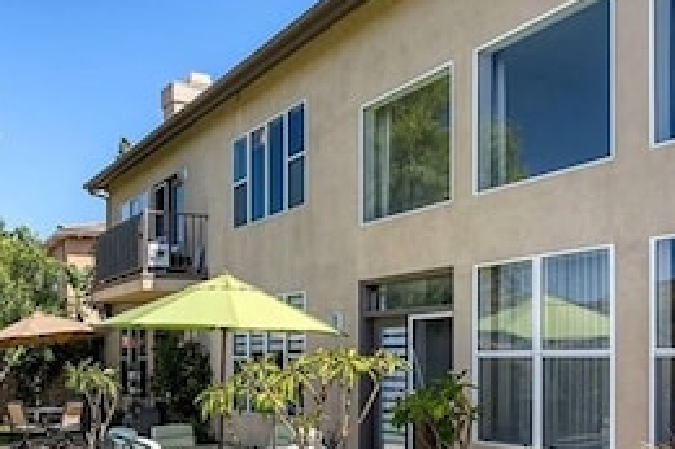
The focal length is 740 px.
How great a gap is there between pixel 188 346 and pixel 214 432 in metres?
2.25

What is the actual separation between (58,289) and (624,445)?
68.7 feet

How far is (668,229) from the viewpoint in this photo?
312 inches

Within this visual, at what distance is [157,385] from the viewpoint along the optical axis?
16878 millimetres

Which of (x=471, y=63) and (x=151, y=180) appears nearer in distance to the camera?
(x=471, y=63)

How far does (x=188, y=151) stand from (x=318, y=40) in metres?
5.89

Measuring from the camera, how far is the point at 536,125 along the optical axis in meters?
9.68

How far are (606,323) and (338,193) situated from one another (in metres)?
5.41

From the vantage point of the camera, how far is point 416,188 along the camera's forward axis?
1123 centimetres

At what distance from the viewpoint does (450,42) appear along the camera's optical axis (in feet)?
35.5

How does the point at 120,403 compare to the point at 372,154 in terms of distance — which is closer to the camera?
the point at 372,154

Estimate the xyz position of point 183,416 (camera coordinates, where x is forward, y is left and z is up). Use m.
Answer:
(15.98, 3.49, -4.33)

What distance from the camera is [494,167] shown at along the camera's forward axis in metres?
10.1

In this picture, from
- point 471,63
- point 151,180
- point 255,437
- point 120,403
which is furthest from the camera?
point 151,180

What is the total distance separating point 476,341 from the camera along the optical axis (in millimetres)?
9719

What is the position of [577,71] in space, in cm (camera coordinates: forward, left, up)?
(933, -267, 165)

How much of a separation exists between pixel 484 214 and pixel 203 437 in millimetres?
8115

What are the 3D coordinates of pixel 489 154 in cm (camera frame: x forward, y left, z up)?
(1015, -188, 82)

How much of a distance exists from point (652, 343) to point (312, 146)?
710cm

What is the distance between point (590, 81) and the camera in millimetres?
9115

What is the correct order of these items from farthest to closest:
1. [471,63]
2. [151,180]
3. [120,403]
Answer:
1. [151,180]
2. [120,403]
3. [471,63]

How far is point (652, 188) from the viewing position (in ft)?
26.7

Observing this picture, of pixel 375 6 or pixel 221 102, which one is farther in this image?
pixel 221 102
